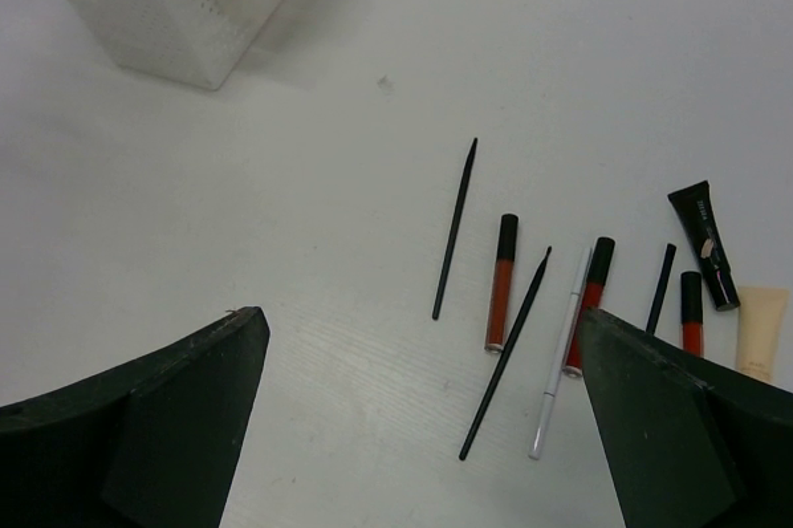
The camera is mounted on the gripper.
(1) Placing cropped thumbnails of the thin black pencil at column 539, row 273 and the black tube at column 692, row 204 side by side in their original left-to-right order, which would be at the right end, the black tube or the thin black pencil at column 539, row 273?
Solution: The black tube
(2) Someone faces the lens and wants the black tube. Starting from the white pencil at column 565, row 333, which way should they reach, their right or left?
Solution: Left
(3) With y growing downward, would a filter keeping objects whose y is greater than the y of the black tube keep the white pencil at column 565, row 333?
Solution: Yes
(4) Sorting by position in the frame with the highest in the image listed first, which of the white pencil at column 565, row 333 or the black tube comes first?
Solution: The black tube
